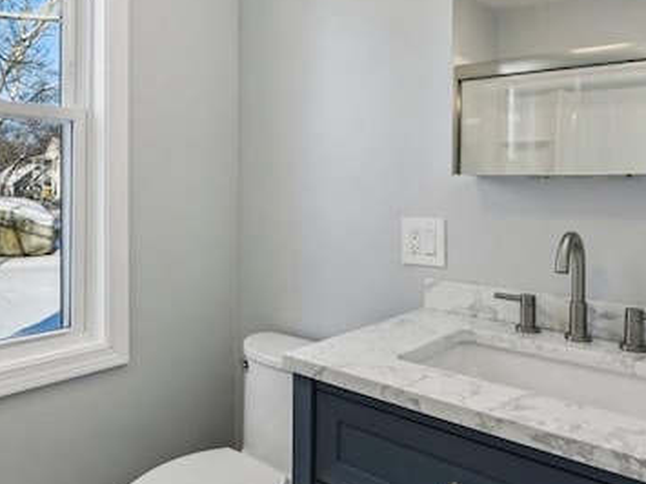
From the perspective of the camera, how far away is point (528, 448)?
2.95 ft

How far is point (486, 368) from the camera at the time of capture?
1379 millimetres

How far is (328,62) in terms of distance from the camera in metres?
1.78

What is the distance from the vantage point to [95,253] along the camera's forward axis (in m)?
1.71

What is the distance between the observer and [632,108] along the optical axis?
1.24m

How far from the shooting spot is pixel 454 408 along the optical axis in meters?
0.96

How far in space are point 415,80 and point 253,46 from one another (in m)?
0.70

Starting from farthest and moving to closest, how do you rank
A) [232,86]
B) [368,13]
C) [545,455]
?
1. [232,86]
2. [368,13]
3. [545,455]

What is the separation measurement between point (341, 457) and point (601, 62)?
39.5 inches

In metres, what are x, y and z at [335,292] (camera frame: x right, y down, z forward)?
(0.04, 0.15, 1.84)

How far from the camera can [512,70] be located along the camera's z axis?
1403 mm

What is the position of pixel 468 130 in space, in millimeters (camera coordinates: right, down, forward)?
(374, -292, 1485)

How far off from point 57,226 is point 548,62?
140 cm

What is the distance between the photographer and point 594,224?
1340mm

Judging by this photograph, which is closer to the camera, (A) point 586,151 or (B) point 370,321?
(A) point 586,151

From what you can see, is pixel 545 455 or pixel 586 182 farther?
pixel 586 182

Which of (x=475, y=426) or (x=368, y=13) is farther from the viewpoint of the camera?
(x=368, y=13)

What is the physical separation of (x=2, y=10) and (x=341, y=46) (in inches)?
38.1

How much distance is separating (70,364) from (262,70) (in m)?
1.12

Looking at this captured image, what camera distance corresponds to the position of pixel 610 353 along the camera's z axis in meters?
1.22

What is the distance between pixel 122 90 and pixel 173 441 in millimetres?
1137

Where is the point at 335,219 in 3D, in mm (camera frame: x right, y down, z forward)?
(38, -76, 1814)

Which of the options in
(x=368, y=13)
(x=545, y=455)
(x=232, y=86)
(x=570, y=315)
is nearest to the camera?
(x=545, y=455)
